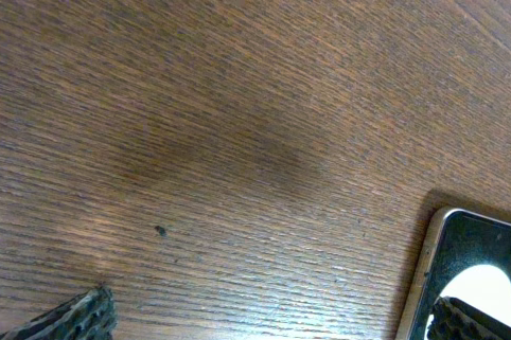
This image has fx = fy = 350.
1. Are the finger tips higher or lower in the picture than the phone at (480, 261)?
lower
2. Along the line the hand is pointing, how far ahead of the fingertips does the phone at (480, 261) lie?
about 0.049 m
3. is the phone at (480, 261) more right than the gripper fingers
yes
